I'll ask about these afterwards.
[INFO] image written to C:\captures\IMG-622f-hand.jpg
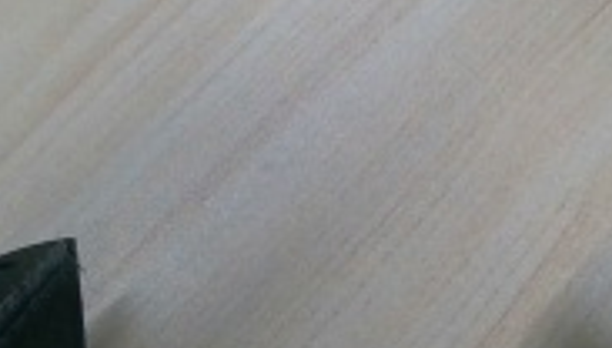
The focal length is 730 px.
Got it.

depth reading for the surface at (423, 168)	0.119 meters
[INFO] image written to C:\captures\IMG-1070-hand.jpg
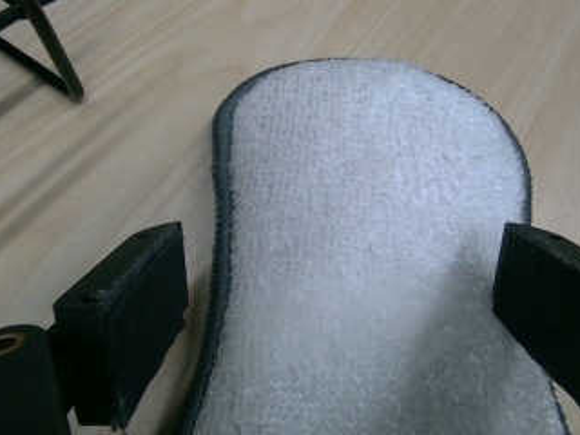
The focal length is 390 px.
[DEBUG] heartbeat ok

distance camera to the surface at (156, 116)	0.133 meters
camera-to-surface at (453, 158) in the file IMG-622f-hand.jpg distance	0.120 meters
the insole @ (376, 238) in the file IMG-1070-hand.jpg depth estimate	0.095 meters
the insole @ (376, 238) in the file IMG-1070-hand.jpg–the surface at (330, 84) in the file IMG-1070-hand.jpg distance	0.054 meters
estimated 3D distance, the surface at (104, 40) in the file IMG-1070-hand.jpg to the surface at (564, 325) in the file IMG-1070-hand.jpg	0.163 meters
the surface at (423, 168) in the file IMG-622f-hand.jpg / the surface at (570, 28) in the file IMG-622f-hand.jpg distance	0.039 meters
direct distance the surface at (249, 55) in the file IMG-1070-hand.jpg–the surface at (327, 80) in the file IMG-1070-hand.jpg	0.040 meters
